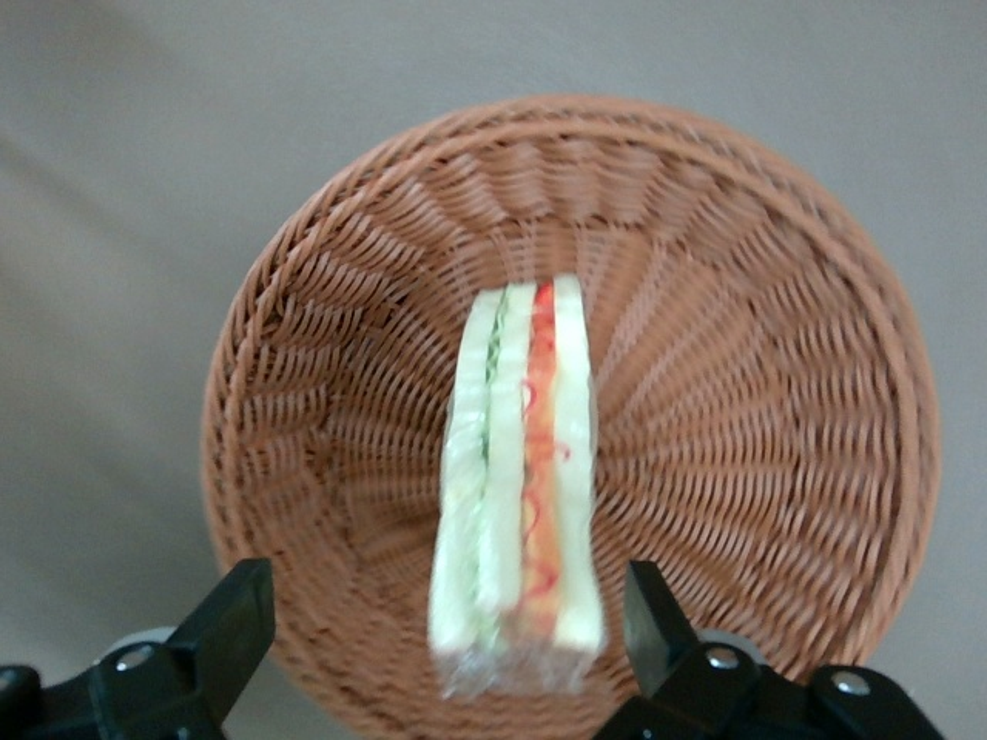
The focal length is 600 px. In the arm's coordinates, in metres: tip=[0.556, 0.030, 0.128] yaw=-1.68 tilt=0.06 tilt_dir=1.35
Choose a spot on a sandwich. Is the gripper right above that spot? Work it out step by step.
Sandwich: pixel (515, 477)
Where the gripper would land: (460, 544)
Gap right in the image ≈ 0.017 m
Gap up in the image ≈ 0.014 m
Image right, in the arm's axes = (cos(yaw), sin(yaw)) = (cos(-1.68), sin(-1.68)) = (-0.109, -0.994)
Image up, in the arm's axes = (-sin(yaw), cos(yaw)) = (0.994, -0.109)
Move = gap right * image right + gap up * image up = 0.017 * (-0.109, -0.994) + 0.014 * (0.994, -0.109) = (0.012, -0.018) m
Goal = tip + move = (0.556, 0.030) + (0.012, -0.018) = (0.568, 0.012) m
Distance to move = sqrt(0.012^2 + (-0.018)^2) = 0.022 m
Lined up (within 0.02 m)? 0.022 >= 0.02, so no
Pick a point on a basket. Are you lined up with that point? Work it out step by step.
Basket: pixel (741, 310)
Where the gripper would land: (460, 544)
Gap right in the image ≈ 0.115 m
Gap up in the image ≈ 0.063 m
Image right, in the arm's axes = (cos(yaw), sin(yaw)) = (cos(-1.68), sin(-1.68)) = (-0.109, -0.994)
Image up, in the arm's axes = (-sin(yaw), cos(yaw)) = (0.994, -0.109)
Move = gap right * image right + gap up * image up = 0.115 * (-0.109, -0.994) + 0.063 * (0.994, -0.109) = (0.050, -0.121) m
Goal = tip + move = (0.556, 0.030) + (0.050, -0.121) = (0.606, -0.091) m
Distance to move = sqrt(0.050^2 + (-0.121)^2) = 0.131 m
Lined up (within 0.02 m)? 0.131 >= 0.02, so no
